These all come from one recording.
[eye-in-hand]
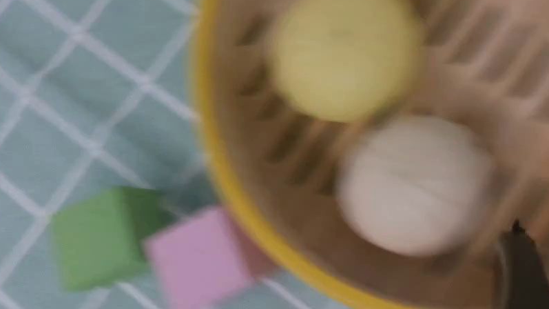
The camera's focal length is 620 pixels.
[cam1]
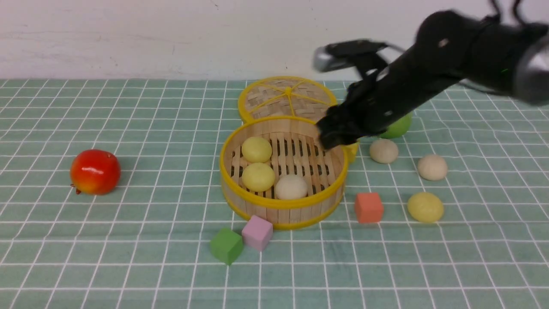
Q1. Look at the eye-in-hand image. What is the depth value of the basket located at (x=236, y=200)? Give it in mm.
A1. about 227 mm

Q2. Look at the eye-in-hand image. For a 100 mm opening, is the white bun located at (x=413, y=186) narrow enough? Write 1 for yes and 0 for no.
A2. 1

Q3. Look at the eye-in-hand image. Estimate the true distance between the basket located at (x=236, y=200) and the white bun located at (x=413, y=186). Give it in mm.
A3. about 65 mm

